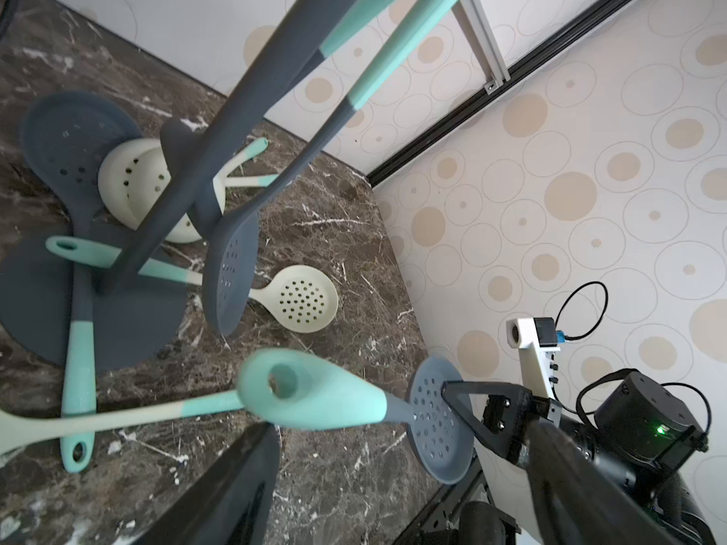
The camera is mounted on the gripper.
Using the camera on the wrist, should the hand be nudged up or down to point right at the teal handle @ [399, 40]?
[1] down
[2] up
[2] up
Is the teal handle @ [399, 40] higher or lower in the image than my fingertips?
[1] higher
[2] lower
[1] higher
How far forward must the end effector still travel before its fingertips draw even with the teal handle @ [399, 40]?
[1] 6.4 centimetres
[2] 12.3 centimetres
[2] 12.3 centimetres
